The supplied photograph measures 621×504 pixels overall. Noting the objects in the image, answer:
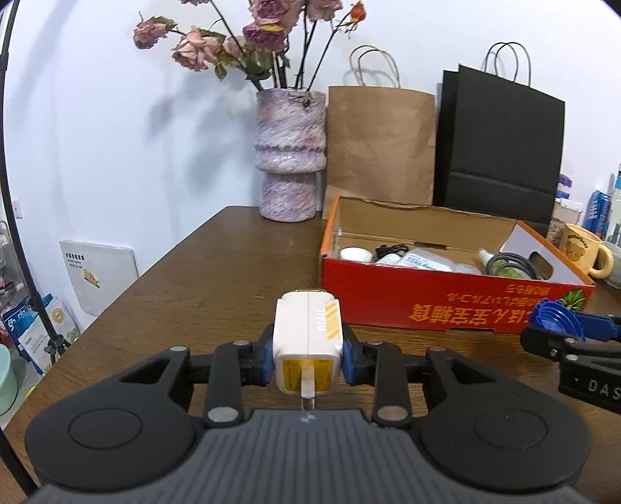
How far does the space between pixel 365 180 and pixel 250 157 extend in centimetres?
25.7

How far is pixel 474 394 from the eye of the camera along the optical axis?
0.202 ft

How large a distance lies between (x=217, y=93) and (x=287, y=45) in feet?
0.840

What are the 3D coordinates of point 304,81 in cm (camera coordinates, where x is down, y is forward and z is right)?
(-35.8, 50.8, -0.9)

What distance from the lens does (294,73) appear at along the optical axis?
0.503 meters

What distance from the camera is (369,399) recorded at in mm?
195

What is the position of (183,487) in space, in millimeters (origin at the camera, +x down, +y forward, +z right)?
(40, 35, -22)

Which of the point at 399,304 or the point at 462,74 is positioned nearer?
the point at 399,304

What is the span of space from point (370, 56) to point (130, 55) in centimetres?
59.8

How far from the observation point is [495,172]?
426 millimetres

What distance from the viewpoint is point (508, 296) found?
0.762 feet

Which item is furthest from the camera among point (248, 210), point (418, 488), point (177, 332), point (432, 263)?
point (248, 210)

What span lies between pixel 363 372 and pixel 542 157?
22.17 inches

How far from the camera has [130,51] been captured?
1.625ft

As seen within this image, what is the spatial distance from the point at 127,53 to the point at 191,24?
20.6 centimetres

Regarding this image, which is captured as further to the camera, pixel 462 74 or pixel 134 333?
pixel 462 74

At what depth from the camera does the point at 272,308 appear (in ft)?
0.969

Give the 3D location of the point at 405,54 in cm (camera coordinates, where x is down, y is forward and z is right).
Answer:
(-40.9, 45.1, 19.2)

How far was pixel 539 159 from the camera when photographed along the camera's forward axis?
39.2 centimetres

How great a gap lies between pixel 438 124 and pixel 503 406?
0.565 metres

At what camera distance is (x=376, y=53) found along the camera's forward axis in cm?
46.1

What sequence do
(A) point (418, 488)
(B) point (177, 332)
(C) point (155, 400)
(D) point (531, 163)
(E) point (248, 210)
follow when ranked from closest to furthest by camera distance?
(A) point (418, 488) → (C) point (155, 400) → (B) point (177, 332) → (D) point (531, 163) → (E) point (248, 210)

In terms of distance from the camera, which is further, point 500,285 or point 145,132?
point 145,132
